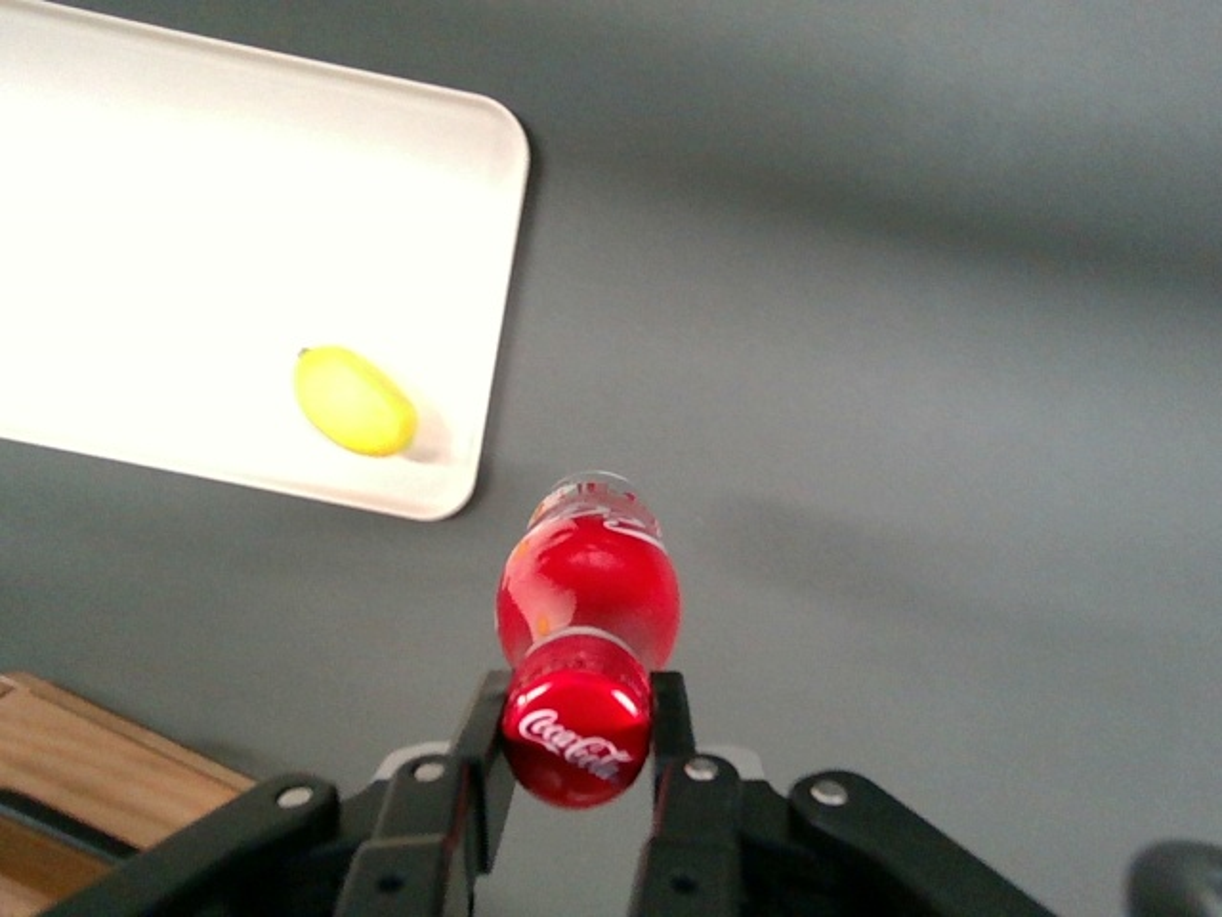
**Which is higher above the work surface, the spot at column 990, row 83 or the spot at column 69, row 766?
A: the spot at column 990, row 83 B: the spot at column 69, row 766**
B

